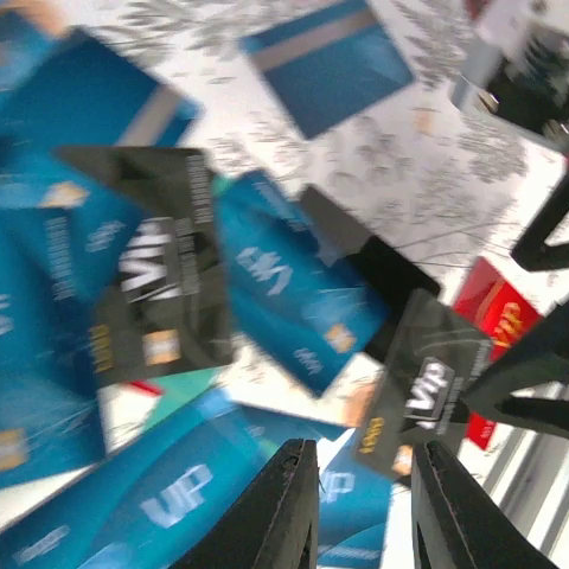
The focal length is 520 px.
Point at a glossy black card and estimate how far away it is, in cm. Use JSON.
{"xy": [161, 331], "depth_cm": 18.4}
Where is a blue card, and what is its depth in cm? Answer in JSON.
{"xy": [325, 58], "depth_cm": 24.9}
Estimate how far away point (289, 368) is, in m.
0.207
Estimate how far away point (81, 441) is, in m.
0.165
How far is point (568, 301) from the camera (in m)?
0.135
